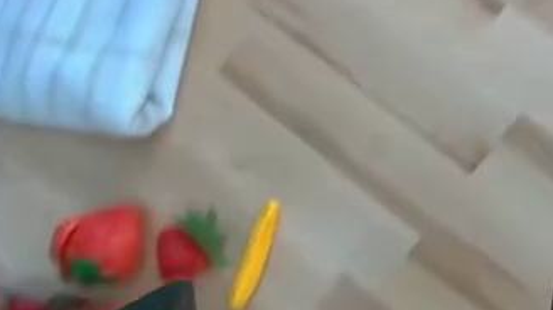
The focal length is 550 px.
Compared to the cloth seen at column 73, row 44, does the yellow banana lie to the left or the right in this wrist-camera image?
(A) right
(B) left
Answer: (A) right
Should the robot shift its gripper right or left to make more space between the gripper and the strawberry seen at column 193, row 238?
(A) left
(B) right
Answer: (B) right
With respect to the picture, does the cloth seen at column 73, row 44 head down or up to reach the yellow banana?
(A) up
(B) down
Answer: (B) down
Relative to the photo, should the cloth seen at column 73, row 44 be pushed down or up so it arrives at the strawberry seen at column 193, row 238?
(A) up
(B) down
Answer: (B) down
